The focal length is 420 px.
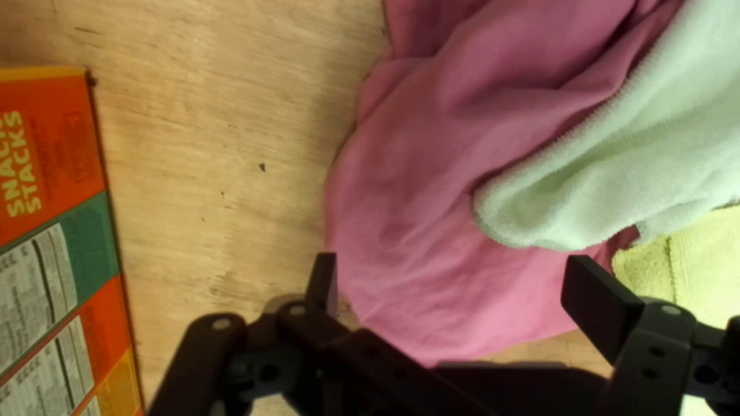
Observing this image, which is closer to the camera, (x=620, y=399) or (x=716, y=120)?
(x=620, y=399)

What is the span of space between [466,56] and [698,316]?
201 mm

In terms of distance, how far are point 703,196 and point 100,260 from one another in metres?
0.319

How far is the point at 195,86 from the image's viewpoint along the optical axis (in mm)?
219

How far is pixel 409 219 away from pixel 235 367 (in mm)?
129

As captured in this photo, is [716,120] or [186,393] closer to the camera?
[186,393]

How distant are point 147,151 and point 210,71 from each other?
0.057 m

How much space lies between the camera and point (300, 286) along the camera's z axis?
262 millimetres

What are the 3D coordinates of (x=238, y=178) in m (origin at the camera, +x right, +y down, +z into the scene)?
(-0.074, -0.018, 0.237)

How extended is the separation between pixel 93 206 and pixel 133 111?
0.176 ft

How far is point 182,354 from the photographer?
0.097 meters

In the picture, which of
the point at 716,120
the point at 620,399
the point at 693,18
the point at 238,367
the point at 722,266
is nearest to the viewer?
the point at 620,399

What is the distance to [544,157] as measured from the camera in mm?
206

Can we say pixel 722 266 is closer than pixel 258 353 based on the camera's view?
No

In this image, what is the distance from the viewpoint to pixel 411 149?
20.3 centimetres

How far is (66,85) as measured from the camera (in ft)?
0.647

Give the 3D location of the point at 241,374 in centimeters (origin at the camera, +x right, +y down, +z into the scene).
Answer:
(-3.3, 4.2, 10.8)

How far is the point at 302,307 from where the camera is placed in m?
0.116

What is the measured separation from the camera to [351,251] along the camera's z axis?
8.94 inches

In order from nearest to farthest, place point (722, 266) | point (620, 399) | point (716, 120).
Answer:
point (620, 399), point (716, 120), point (722, 266)

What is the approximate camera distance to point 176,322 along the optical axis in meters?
0.267

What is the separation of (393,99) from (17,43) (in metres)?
0.187

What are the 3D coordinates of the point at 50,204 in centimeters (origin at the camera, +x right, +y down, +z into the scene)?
(-14.2, -0.3, 18.7)
